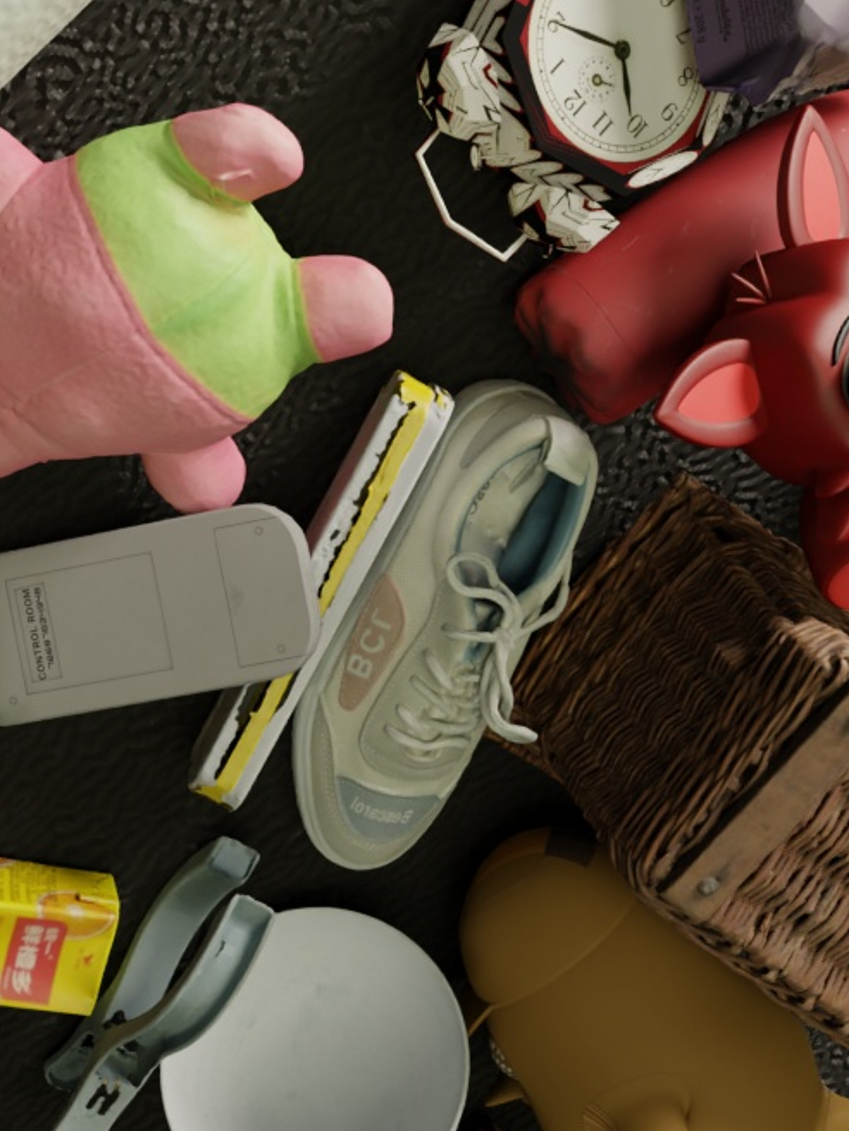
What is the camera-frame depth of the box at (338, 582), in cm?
70.0
